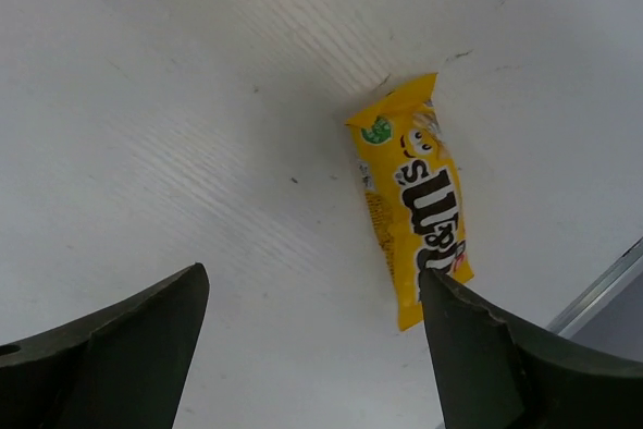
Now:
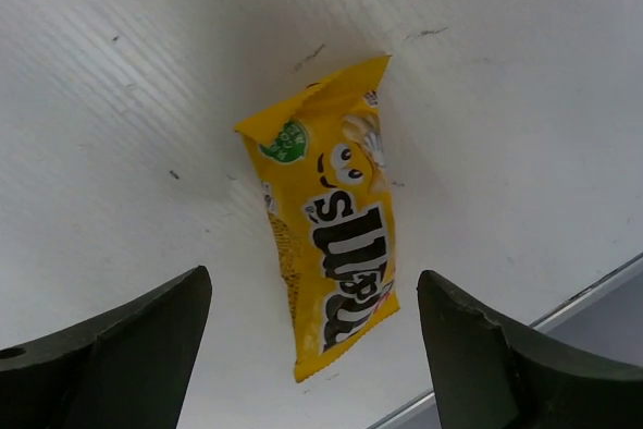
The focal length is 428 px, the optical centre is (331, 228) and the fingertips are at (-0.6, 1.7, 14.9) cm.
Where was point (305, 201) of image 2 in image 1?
[394, 169]
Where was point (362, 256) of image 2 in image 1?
[440, 207]
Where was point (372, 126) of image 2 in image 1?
[432, 119]
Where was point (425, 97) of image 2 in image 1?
[466, 99]
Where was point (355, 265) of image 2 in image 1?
[435, 216]
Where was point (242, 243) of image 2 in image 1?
[344, 229]
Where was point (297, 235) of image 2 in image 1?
[389, 204]
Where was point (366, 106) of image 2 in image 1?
[425, 108]
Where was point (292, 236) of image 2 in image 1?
[385, 208]
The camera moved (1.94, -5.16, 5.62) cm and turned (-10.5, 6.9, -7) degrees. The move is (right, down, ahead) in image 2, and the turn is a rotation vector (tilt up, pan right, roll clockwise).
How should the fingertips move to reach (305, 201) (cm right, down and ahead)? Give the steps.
Same point in image 1: (394, 169)
Lens distortion: small
Without the rotation = (394, 169) rotated by (10.5, -6.9, 7) degrees = (355, 93)
Shift in y = 93 - 201 = -108 px
Pixels from centre = 93 - 228 = -135 px
Depth = (focal length * move down - pixels from centre * move ahead) / shift = (428 * (-5.16) - (-135) * 5.62) / (-108) = (-2208.48 - (-758.7)) / (-108) = -1449.78 / (-108) = 13.4 cm
Right of the camera = (x - centre x) * depth / focal length = (305 - 331) * 13.4 / 428 = -0.8 cm
Down from the camera = (y - centre y) * depth / focal length = (201 - 228) * 13.4 / 428 = -0.8 cm
Offset = (right, down, depth) - fingertips = (-0.8, -0.8, 13.4) - (-0.6, 1.7, 14.9) = (-0.2, -2.5, -1.5) cm
Would the fingertips close on that exact spot? no
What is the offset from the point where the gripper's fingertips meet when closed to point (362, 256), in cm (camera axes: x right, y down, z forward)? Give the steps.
Same point in image 1: (440, 207)
Lens distortion: small
Without the rotation = (440, 207) rotated by (10.5, -6.9, 7) degrees = (395, 139)
Shift in y = 139 - 256 = -117 px
Pixels from centre = 139 - 228 = -89 px
Depth = (focal length * move down - pixels from centre * move ahead) / shift = (428 * (-5.16) - (-89) * 5.62) / (-117) = (-2208.48 - (-500.18)) / (-117) = -1708.3 / (-117) = 14.6 cm
Right of the camera = (x - centre x) * depth / focal length = (362 - 331) * 14.6 / 428 = 1.1 cm
Down from the camera = (y - centre y) * depth / focal length = (256 - 228) * 14.6 / 428 = 1.0 cm
Offset = (right, down, depth) - fingertips = (1.1, 1.0, 14.6) - (-0.6, 1.7, 14.9) = (1.7, -0.7, -0.3) cm
Would the fingertips close on that exact spot? yes
